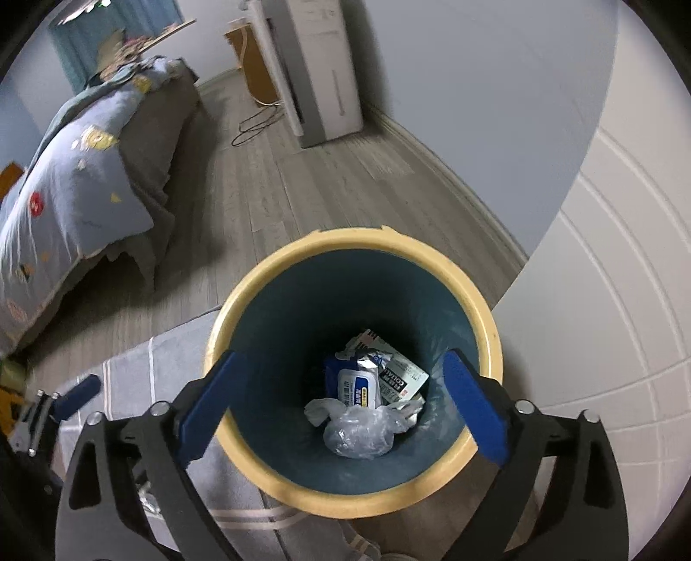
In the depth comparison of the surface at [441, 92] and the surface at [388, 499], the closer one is the surface at [388, 499].
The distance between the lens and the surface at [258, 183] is 77.3 cm.
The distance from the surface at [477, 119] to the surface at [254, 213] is 60.3 cm.
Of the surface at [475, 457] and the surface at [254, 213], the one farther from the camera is the surface at [254, 213].
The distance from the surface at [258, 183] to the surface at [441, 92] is 59.5 cm.
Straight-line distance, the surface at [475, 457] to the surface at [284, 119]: 130.6 cm.
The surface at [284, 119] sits 99.9 cm from the camera.
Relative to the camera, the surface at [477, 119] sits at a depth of 37.2 cm.
